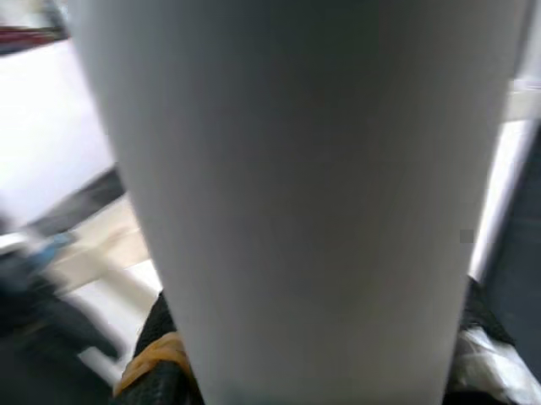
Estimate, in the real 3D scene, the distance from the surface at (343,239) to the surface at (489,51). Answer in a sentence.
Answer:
The surface at (489,51) lies at a distance from the surface at (343,239) of about 0.027m.
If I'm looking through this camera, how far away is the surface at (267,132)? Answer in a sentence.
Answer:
Along the camera's viewing axis, the surface at (267,132) is 0.038m out.
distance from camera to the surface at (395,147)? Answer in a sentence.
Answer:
The distance from the camera to the surface at (395,147) comes out to 0.039m.
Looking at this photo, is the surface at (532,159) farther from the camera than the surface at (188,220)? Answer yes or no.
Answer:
yes
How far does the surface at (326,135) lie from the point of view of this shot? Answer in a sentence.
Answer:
Measured from the camera, the surface at (326,135) is 0.038m away.
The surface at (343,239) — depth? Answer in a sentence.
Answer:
The distance from the camera to the surface at (343,239) comes out to 0.044m.
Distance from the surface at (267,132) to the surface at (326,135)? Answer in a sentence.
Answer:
The surface at (326,135) and the surface at (267,132) are 0.007m apart.
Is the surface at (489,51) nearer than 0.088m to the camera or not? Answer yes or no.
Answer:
yes
